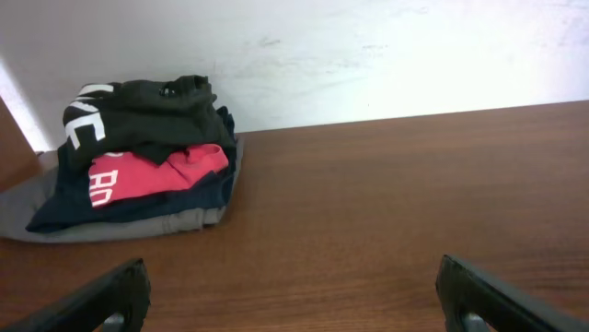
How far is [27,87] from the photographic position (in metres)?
0.578

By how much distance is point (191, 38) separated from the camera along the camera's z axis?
53.6cm

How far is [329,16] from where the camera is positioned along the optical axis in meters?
0.521

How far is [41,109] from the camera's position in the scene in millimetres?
601

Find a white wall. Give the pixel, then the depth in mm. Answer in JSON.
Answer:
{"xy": [386, 55], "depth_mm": 554}

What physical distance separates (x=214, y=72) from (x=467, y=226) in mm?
485

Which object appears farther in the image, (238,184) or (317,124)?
(317,124)

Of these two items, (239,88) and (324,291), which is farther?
(239,88)

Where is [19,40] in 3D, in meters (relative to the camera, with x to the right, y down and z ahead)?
(-0.499, -0.229, 0.537)

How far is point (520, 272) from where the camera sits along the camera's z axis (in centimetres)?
27.9

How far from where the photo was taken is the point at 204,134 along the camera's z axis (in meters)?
0.391

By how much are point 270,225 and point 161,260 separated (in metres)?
0.128

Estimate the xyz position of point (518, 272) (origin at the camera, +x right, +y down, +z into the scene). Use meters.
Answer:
(0.211, 0.100, 0.280)

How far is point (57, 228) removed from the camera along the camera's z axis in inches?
14.30

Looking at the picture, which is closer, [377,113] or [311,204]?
[311,204]

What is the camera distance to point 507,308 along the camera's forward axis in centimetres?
6.5

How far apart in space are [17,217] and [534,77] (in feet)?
2.859

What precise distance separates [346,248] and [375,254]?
0.100 ft
